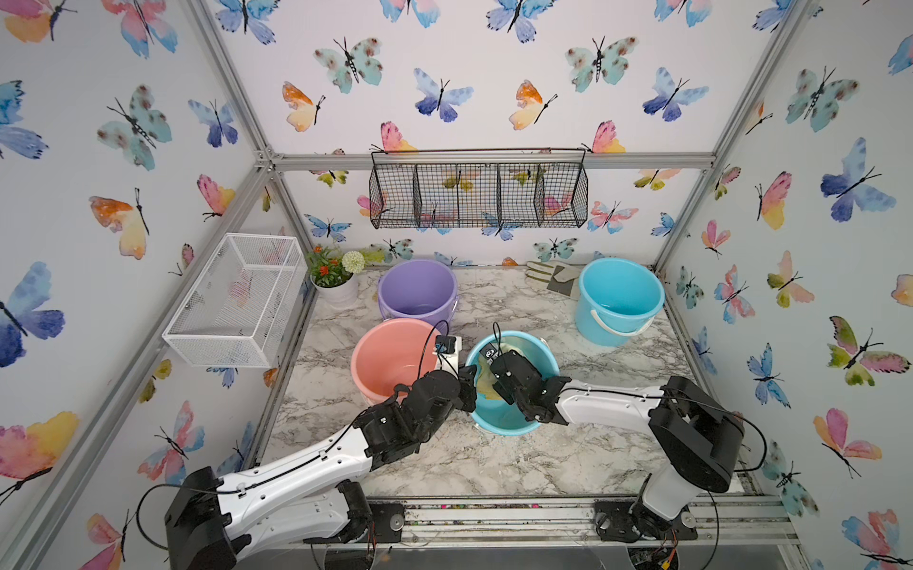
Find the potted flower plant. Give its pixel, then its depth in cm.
(333, 275), 102.0 cm
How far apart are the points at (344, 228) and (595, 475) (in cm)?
99.6
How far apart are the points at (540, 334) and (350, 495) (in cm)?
64.4
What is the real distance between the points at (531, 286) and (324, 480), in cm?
85.6
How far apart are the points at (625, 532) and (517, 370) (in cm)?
42.1
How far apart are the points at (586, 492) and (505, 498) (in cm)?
18.1
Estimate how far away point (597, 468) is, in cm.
82.8
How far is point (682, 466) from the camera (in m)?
0.477
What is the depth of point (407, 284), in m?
0.957
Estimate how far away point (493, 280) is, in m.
1.200
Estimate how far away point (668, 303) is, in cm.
120.0
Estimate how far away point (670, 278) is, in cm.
124.0
